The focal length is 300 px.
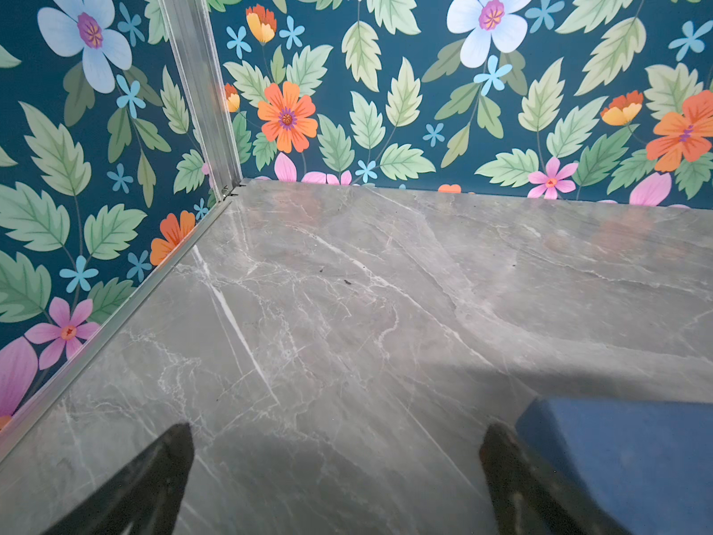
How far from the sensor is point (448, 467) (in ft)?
0.564

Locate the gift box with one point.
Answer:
[652, 462]

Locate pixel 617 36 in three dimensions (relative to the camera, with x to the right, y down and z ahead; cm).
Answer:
(28.2, -23.3, 34.3)

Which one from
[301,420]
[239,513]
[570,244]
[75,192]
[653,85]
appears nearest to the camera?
[239,513]

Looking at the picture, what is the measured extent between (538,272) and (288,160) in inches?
14.47

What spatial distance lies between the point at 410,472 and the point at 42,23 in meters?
0.418

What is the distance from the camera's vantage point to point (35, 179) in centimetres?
23.7

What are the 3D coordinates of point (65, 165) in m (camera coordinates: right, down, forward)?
(-0.267, -0.088, 0.259)

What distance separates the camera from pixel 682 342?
0.242m

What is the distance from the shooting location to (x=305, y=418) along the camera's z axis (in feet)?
0.621

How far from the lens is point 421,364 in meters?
0.221

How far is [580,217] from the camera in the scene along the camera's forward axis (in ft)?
1.236

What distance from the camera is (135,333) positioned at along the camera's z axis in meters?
0.235

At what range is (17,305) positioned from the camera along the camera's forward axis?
0.754 feet

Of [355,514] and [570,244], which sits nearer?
[355,514]

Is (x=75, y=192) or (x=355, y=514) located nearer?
(x=355, y=514)

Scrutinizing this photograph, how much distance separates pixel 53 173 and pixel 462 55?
0.442 metres

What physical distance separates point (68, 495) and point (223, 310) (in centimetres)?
13.7
